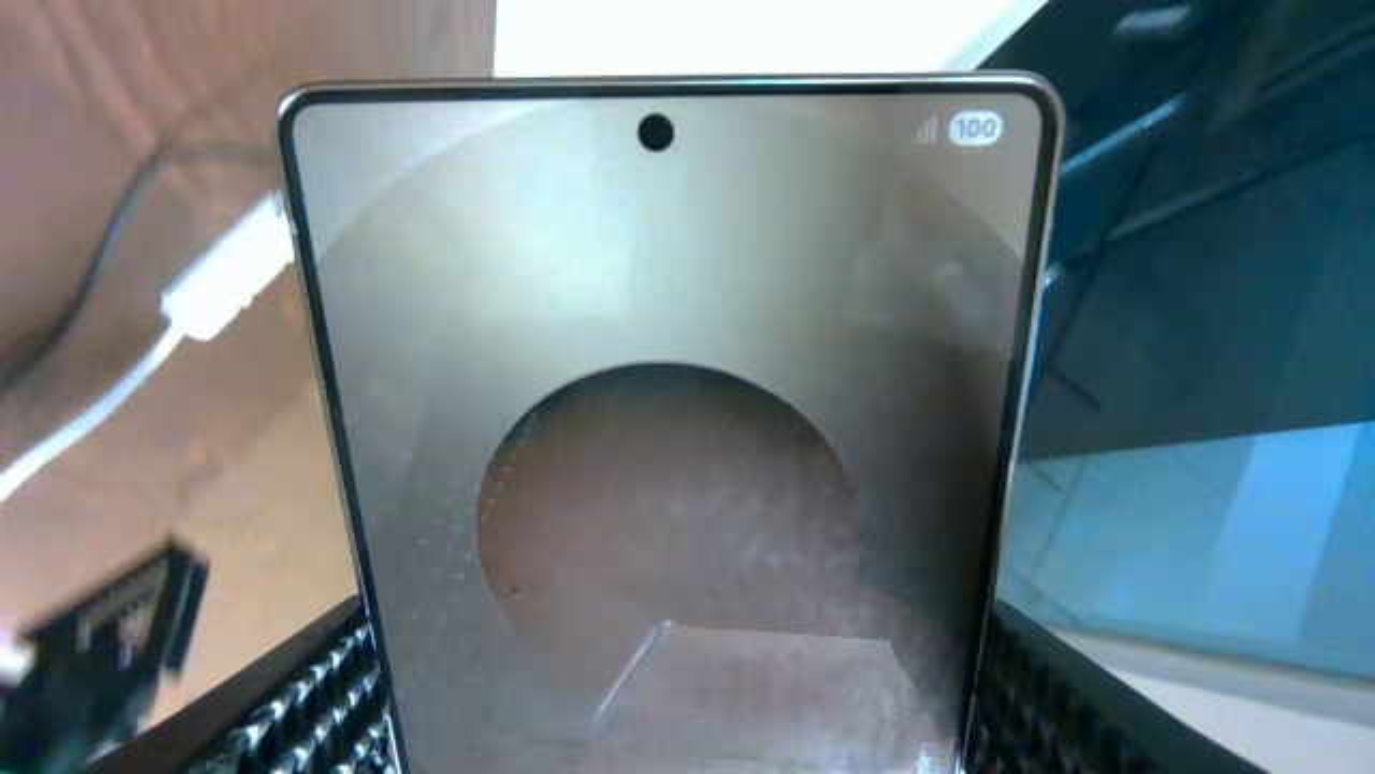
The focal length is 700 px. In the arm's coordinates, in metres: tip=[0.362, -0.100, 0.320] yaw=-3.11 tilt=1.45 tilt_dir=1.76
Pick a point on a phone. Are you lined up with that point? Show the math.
Phone: pixel (675, 287)
Going straight down, the gripper lands at: (685, 635)
Gap right in the picture ≈ 0.037 m
Gap up in the picture ≈ 0.005 m
Picture right, in the arm's axes = (cos(yaw), sin(yaw)) = (cos(-3.11), sin(-3.11)) = (-1.000, -0.032)
Picture up, in the arm's axes = (-sin(yaw), cos(yaw)) = (0.032, -1.000)
Move = gap right · picture right + gap up · picture up = 0.037 · (-1.000, -0.032) + 0.005 · (0.032, -1.000) = (-0.037, -0.006) m
Goal = tip + move = (0.362, -0.100) + (-0.037, -0.006) = (0.325, -0.106) m
Length of the move = √((-0.037)² + (-0.006)²) = 0.037 m
Lined up (within 0.02 m)? 0.037 ≥ 0.02, so no
